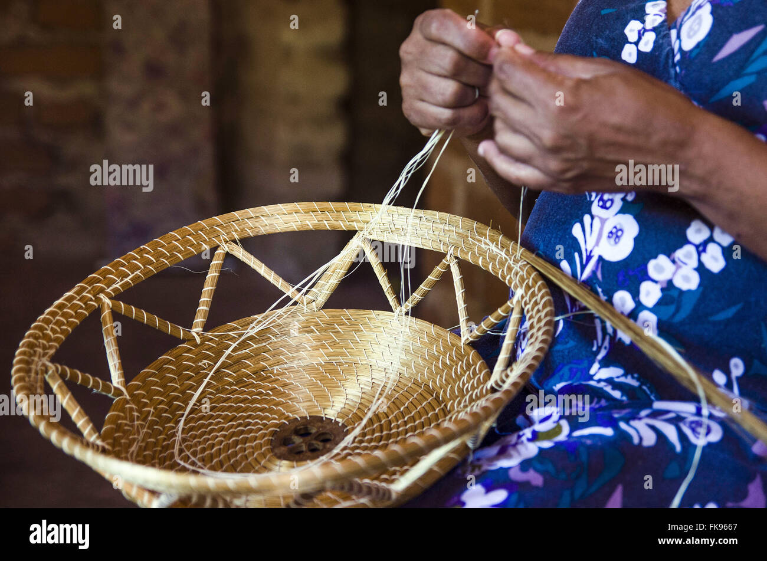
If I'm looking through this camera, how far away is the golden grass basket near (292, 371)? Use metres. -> 0.61m.
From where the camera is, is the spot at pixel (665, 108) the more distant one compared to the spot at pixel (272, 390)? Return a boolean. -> False
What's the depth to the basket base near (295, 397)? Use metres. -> 0.60m.
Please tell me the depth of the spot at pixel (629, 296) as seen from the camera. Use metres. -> 0.53m.
